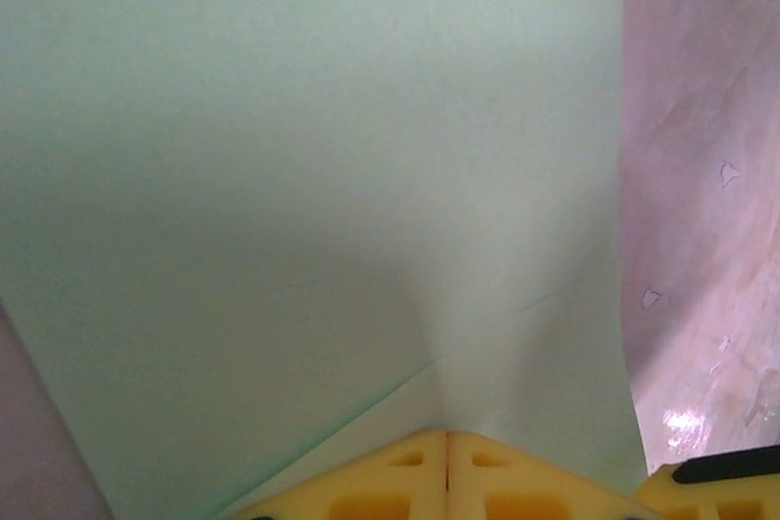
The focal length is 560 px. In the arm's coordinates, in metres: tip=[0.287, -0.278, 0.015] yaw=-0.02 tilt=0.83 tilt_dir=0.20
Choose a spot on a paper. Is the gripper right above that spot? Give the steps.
Paper: at (308, 148)
Where the gripper would land: (437, 454)
Offset right in the image: about -0.022 m
Offset up in the image: about 0.054 m
Image right, in the arm's axes = (cos(yaw), sin(yaw)) = (cos(-0.02), sin(-0.02)) = (1.000, -0.020)
Image up, in the arm's axes = (-sin(yaw), cos(yaw)) = (0.020, 1.000)
Move = offset right * image right + offset up * image up = -0.022 * (1.000, -0.020) + 0.054 * (0.020, 1.000) = (-0.021, 0.054) m
Target = tip + move = (0.287, -0.278) + (-0.021, 0.054) = (0.266, -0.224) m
Length of the move = sqrt((-0.021)^2 + 0.054^2) = 0.058 m
Lined up (within 0.02 m)? 0.058 >= 0.02, so no
